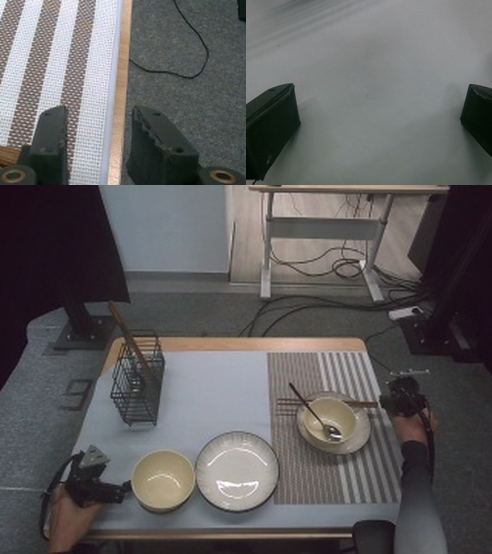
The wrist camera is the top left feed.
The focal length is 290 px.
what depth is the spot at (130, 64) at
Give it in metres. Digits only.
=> 0.990
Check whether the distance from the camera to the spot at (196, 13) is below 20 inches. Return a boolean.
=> false
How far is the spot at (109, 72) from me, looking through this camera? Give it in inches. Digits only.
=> 6.7
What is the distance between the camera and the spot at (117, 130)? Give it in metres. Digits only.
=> 0.172
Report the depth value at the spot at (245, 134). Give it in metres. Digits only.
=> 0.970
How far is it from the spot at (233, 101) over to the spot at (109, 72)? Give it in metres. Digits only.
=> 0.926
